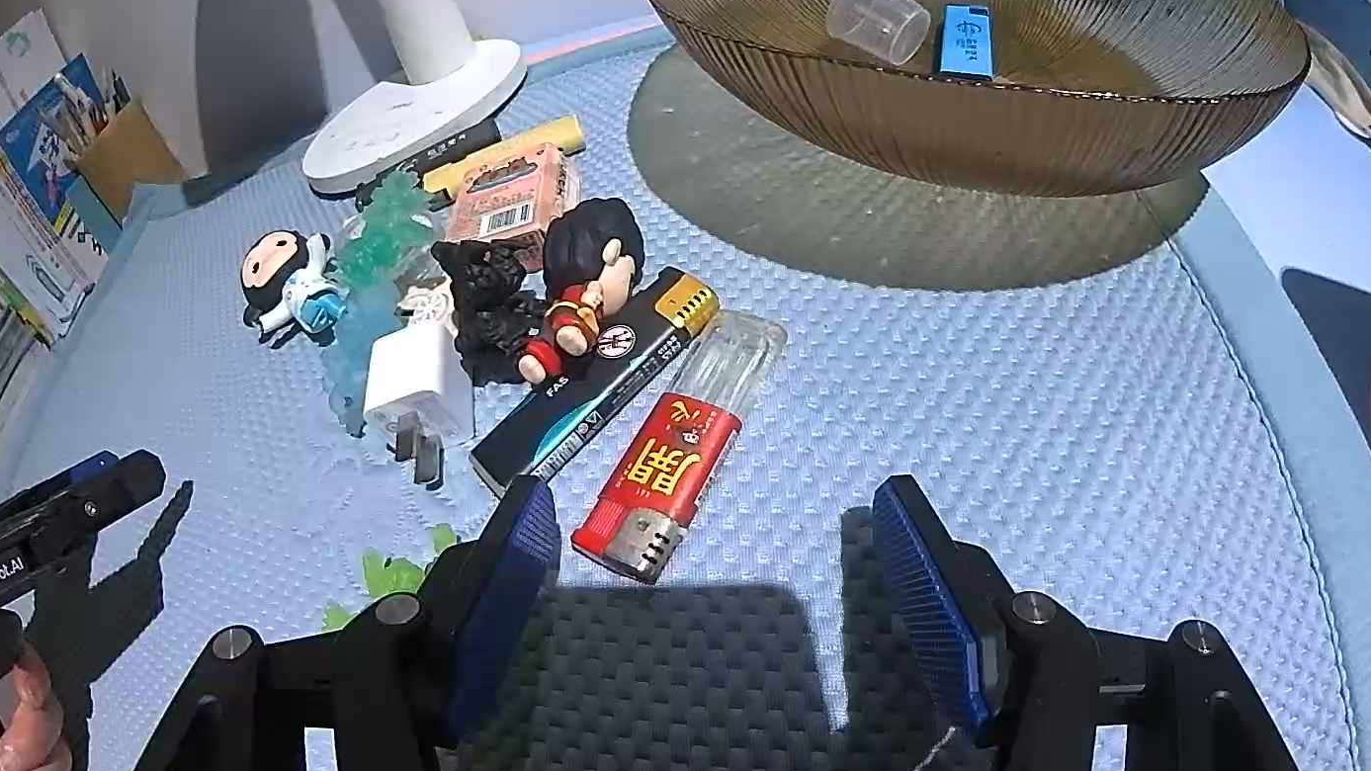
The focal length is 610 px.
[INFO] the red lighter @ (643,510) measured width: 2.0 centimetres.
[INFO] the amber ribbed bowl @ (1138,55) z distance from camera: 23.4 centimetres.
